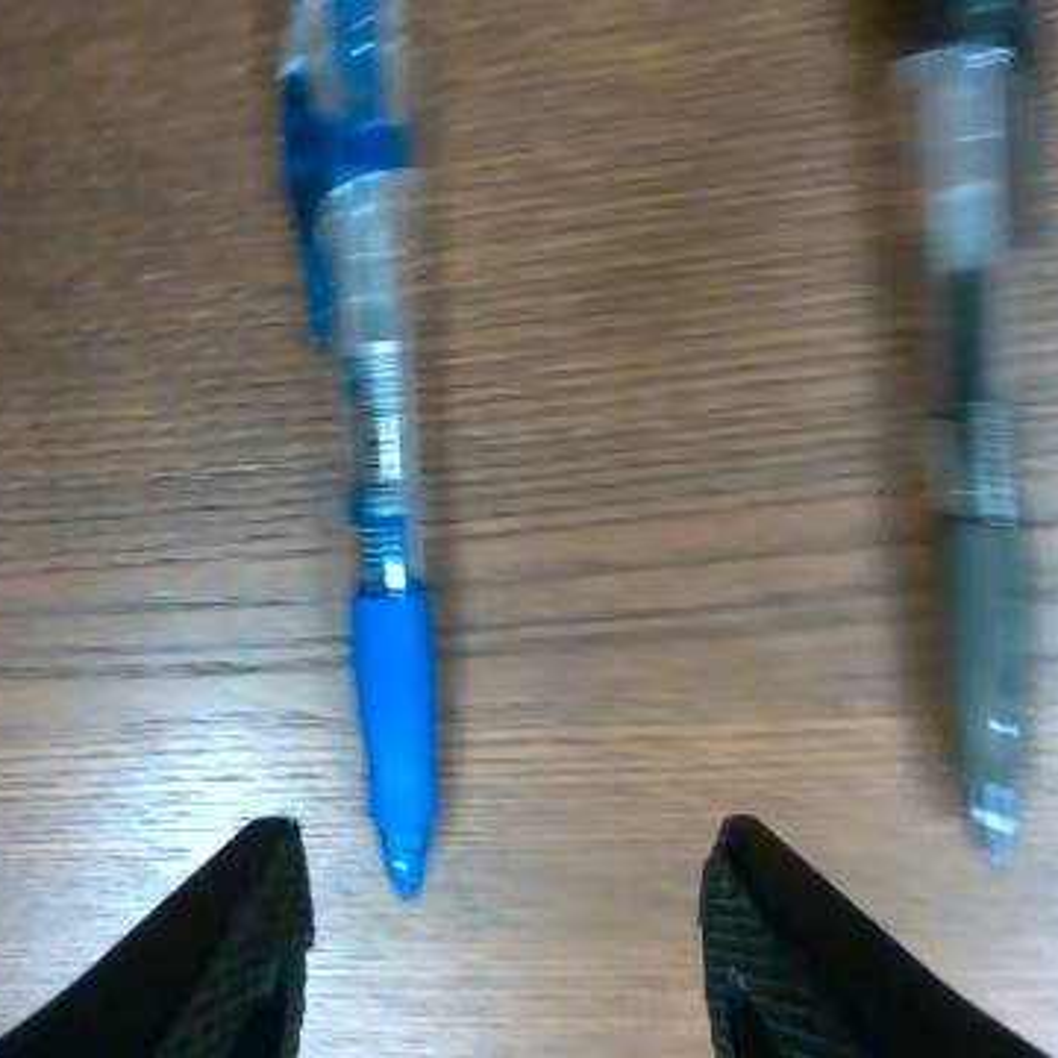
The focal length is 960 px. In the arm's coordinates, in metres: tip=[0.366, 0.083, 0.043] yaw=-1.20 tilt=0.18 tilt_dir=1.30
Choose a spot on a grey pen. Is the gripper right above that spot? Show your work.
Grey pen: at (974, 54)
Going straight down, the gripper lands at: (565, 641)
Offset right in the picture ≈ 0.043 m
Offset up in the picture ≈ 0.079 m
Picture right, in the arm's axes = (cos(yaw), sin(yaw)) = (cos(-1.20), sin(-1.20)) = (0.362, -0.932)
Picture up, in the arm's axes = (-sin(yaw), cos(yaw)) = (0.932, 0.362)
Move = offset right · picture right + offset up · picture up = 0.043 · (0.362, -0.932) + 0.079 · (0.932, 0.362) = (0.089, -0.011) m
Target = tip + move = (0.366, 0.083) + (0.089, -0.011) = (0.455, 0.072) m
Distance to move = √(0.089² + (-0.011)²) = 0.090 m
Lined up (within 0.02 m)? 0.090 ≥ 0.02, so no
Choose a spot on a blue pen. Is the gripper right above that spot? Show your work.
Blue pen: at (348, 45)
Going straight down, the gripper lands at: (565, 641)
Offset right in the picture ≈ -0.028 m
Offset up in the picture ≈ 0.080 m
Picture right, in the arm's axes = (cos(yaw), sin(yaw)) = (cos(-1.20), sin(-1.20)) = (0.362, -0.932)
Picture up, in the arm's axes = (-sin(yaw), cos(yaw)) = (0.932, 0.362)
Move = offset right · picture right + offset up · picture up = -0.028 · (0.362, -0.932) + 0.080 · (0.932, 0.362) = (0.064, 0.055) m
Target = tip + move = (0.366, 0.083) + (0.064, 0.055) = (0.430, 0.138) m
Distance to move = √(0.064² + 0.055²) = 0.084 m
Lined up (within 0.02 m)? 0.084 ≥ 0.02, so no
